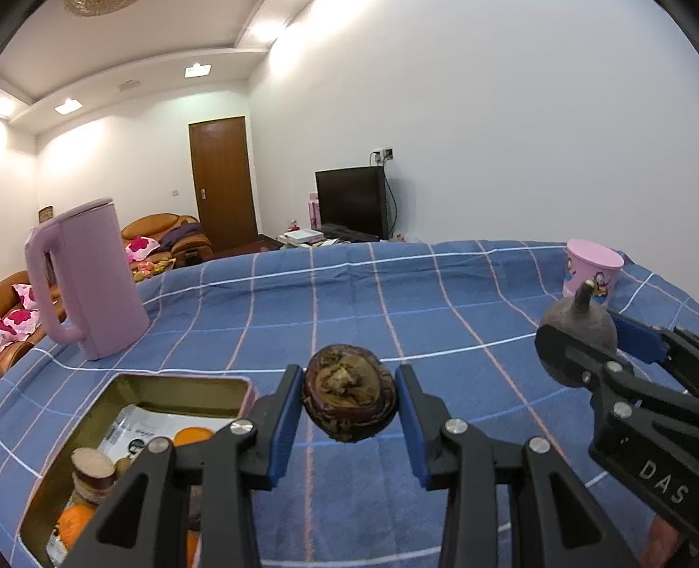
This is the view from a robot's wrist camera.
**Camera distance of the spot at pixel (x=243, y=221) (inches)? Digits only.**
166.0

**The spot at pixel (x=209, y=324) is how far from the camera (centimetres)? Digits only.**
35.7

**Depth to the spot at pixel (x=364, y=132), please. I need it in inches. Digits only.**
68.5

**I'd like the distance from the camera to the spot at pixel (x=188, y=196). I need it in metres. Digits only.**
3.574

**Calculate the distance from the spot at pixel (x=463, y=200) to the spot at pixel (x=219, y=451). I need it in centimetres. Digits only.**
142.4

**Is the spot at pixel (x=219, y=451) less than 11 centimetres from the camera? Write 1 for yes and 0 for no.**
1

